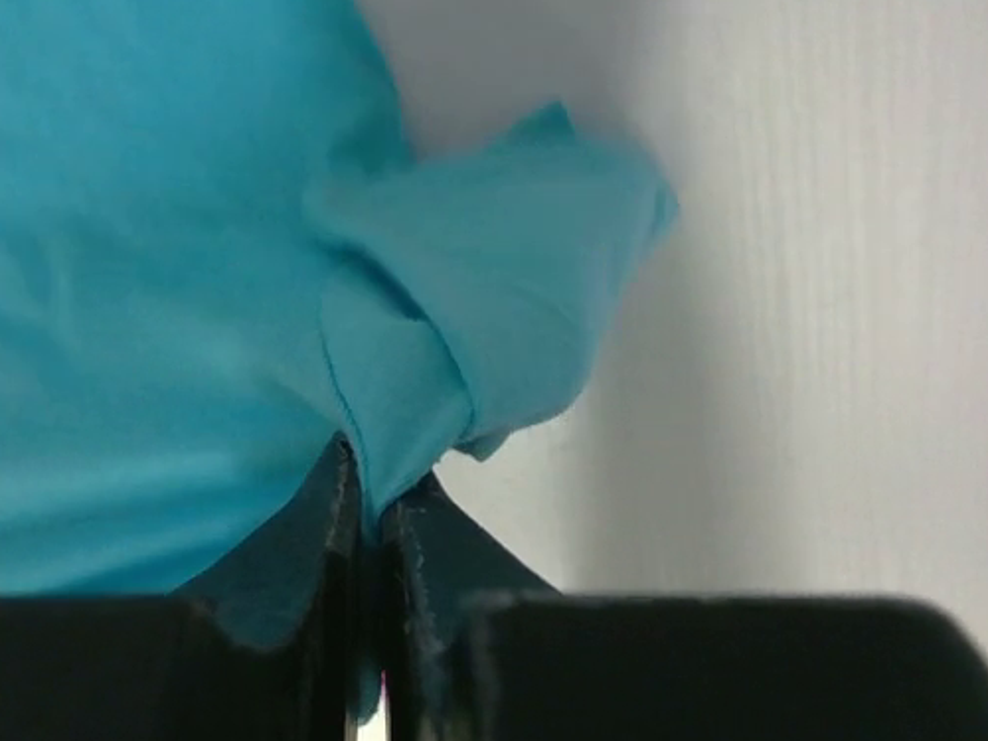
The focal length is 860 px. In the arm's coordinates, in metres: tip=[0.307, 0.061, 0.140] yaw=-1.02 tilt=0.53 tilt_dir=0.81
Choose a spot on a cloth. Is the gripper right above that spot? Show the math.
Cloth: pixel (4, 249)
Spot straight below the gripper: (440, 248)
Gap right in the picture ≈ -0.144 m
Gap up in the picture ≈ -0.002 m
Picture right, in the arm's axes = (cos(yaw), sin(yaw)) = (cos(-1.02), sin(-1.02)) = (0.523, -0.852)
Picture up, in the arm's axes = (-sin(yaw), cos(yaw)) = (0.852, 0.523)
Move = gap right × picture right + gap up × picture up = -0.144 × (0.523, -0.852) + (-0.002) × (0.852, 0.523) = (-0.077, 0.122) m
Target = tip + move = (0.307, 0.061) + (-0.077, 0.122) = (0.230, 0.183) m
Distance to move = √((-0.077)² + 0.122²) = 0.144 m
Lined up (within 0.02 m)? 0.144 ≥ 0.02, so no
